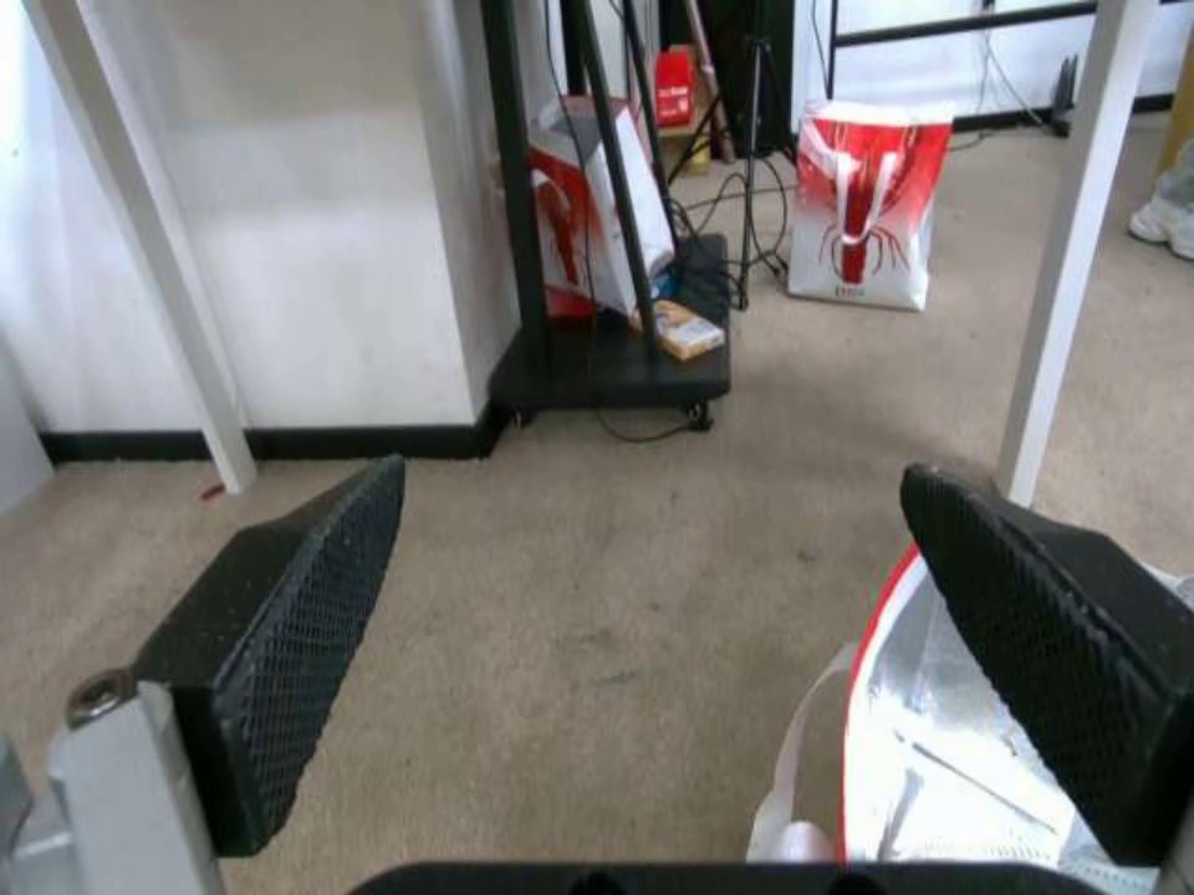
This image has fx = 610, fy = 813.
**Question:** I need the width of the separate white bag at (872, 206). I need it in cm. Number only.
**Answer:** 26.4

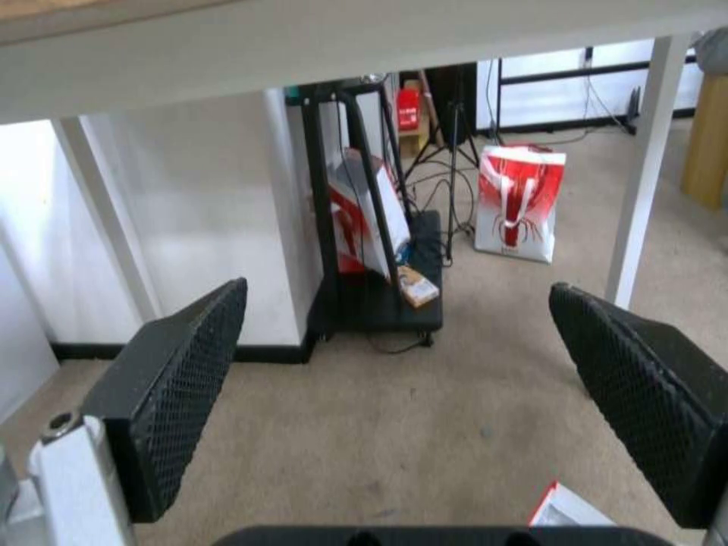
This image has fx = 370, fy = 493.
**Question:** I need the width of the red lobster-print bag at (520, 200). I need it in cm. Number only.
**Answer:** 26.9

